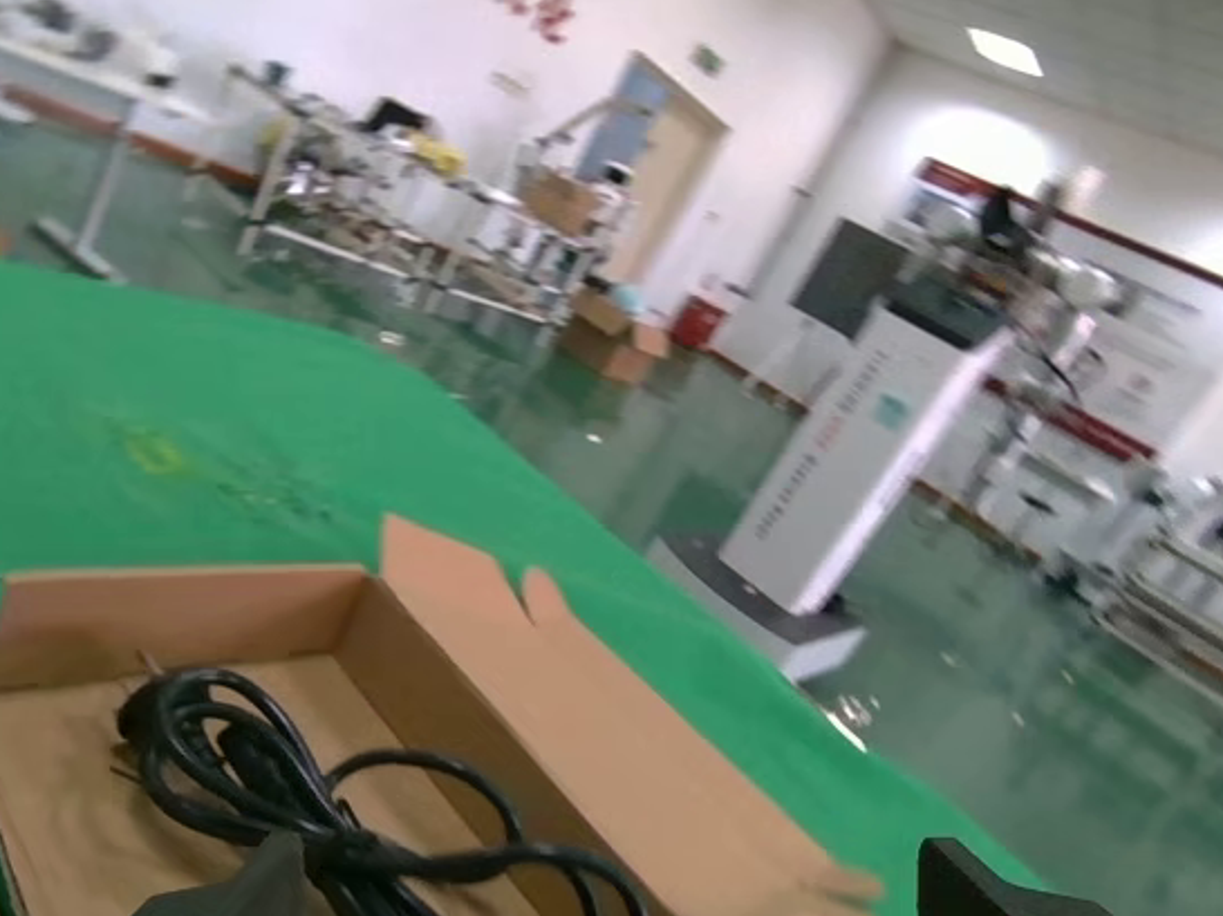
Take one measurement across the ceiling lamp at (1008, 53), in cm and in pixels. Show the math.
Real span ≈ 46.7 cm
Endpoints: (969, 41), (1037, 63)
Span in pixels = √((1037 − 969)² + (63 − 41)²) = 71 px
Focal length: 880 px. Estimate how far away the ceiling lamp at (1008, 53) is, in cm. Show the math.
Depth = focal length × real span ÷ span in pixels = 880 × 46.7 ÷ 71 = 578.8 cm
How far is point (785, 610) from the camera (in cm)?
247.7
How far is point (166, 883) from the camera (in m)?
0.303
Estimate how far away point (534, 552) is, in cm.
71.1
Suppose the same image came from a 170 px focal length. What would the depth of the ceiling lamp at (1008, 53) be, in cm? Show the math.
Depth = focal length × real span ÷ span in pixels = 170 × 46.7 ÷ 71 = 111.8 cm
